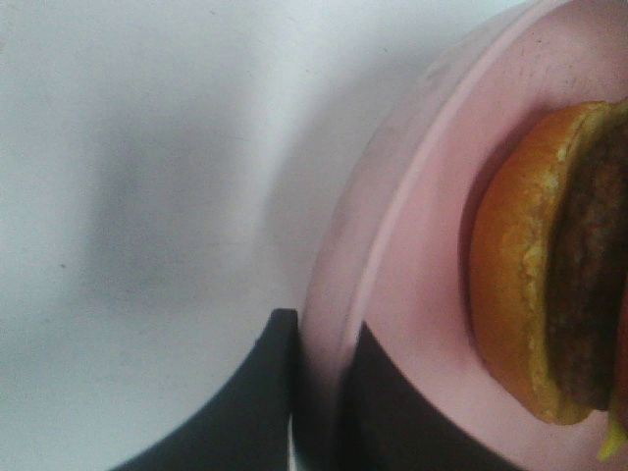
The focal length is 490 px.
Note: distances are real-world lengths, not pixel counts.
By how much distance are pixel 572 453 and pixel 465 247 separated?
0.090 m

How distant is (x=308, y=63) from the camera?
172 millimetres

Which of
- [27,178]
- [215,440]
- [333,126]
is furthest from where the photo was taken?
[333,126]

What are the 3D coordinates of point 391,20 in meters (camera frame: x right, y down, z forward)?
(0.030, -0.077, 0.193)

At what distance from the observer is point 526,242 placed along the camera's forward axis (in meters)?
0.130

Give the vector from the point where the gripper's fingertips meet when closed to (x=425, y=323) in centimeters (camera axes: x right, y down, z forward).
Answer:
(3.2, -0.1, 2.0)

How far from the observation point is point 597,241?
12.6 cm

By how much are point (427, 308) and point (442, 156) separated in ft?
0.142

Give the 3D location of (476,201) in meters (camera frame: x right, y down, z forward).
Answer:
(0.048, -0.004, 0.146)

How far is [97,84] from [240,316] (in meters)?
0.083

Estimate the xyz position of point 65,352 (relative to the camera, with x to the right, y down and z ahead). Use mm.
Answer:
(-67, 37, 134)

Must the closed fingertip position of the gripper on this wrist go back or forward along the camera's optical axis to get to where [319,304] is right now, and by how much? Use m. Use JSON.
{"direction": "back", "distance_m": 0.024}

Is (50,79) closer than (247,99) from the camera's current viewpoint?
Yes

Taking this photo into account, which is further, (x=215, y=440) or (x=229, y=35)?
(x=229, y=35)

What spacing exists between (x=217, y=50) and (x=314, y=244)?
0.074 m

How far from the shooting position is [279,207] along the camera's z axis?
16.9 centimetres

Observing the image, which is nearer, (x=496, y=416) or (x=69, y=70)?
(x=69, y=70)

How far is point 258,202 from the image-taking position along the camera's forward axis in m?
0.164

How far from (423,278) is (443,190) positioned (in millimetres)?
25

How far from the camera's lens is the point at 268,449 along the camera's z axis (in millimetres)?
63

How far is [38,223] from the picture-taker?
128 mm

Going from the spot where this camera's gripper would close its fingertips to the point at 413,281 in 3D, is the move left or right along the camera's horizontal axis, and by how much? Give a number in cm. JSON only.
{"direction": "right", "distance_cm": 2.7}

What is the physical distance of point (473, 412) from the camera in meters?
0.155

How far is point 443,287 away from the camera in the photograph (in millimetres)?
143

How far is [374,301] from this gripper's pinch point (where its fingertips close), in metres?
0.019

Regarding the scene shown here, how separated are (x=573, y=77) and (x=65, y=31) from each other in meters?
0.144

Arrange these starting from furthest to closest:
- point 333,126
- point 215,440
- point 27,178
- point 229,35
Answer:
point 333,126, point 229,35, point 27,178, point 215,440
